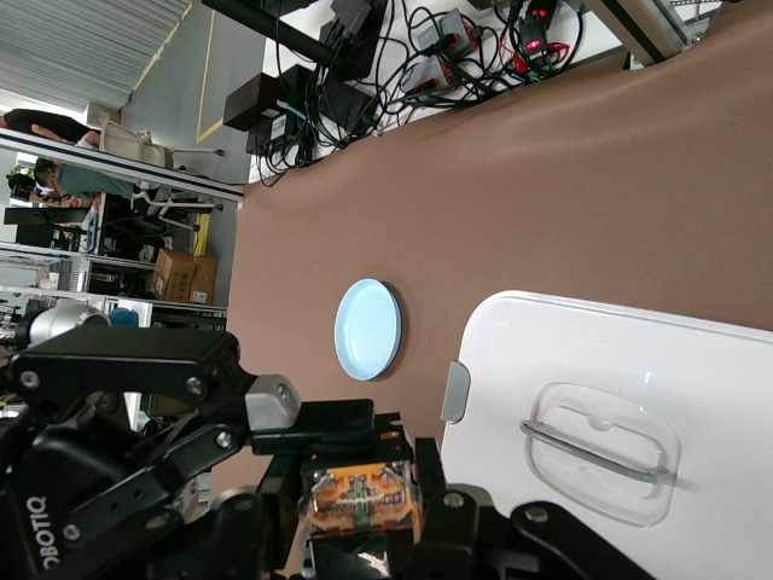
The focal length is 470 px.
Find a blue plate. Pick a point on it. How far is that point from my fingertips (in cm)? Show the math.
Where the fingertips would meet: pixel (358, 462), depth: about 16.4 cm
Blue plate: pixel (368, 311), depth: about 86.9 cm
Forward = object depth - fingertip depth = 86.9 - 16.4 = 70.5 cm
Right of the fingertips: about -2.7 cm
Down from the fingertips: about -2.4 cm
Straight-line distance = sqrt(forward^2 + right^2 + down^2) = sqrt(70.5^2 + (-2.7)^2 + (-2.4)^2) = 70.6 cm
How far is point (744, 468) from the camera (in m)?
0.312
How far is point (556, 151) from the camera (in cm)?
61.8
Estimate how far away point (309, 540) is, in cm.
12.2
